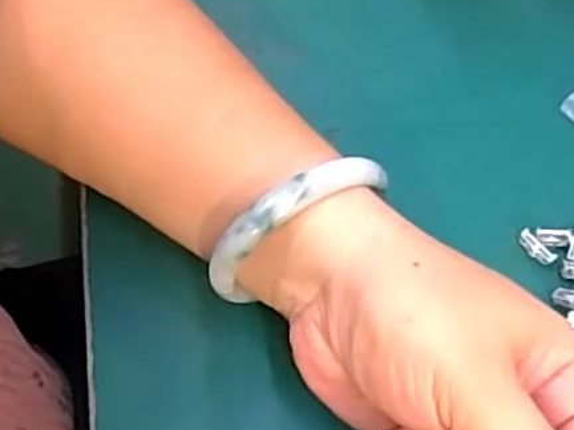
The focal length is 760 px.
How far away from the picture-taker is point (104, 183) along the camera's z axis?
28.8 cm

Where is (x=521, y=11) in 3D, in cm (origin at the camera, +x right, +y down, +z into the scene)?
(11.7, -10.1, 36.3)

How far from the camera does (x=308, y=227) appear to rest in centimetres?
23.4

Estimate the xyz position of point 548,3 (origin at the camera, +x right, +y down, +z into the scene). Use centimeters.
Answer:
(13.1, -10.6, 36.6)

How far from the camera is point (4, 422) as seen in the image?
0.789 feet

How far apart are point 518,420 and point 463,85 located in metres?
0.188

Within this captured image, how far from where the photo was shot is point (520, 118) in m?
0.343

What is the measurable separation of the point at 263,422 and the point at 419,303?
9.4cm

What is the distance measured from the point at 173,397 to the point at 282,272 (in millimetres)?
72

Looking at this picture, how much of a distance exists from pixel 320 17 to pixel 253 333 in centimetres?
16.3

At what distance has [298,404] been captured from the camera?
28.3 cm

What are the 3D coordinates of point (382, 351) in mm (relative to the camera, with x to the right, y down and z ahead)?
(26, 36, 214)

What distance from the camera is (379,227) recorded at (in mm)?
232

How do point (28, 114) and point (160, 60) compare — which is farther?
point (28, 114)

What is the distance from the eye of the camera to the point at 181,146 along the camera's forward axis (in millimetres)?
251

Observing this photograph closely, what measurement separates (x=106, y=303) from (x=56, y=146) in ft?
0.204

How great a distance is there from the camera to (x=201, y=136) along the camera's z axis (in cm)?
24.9

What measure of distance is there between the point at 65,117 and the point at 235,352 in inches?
4.15

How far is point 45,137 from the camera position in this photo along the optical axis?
28.9cm
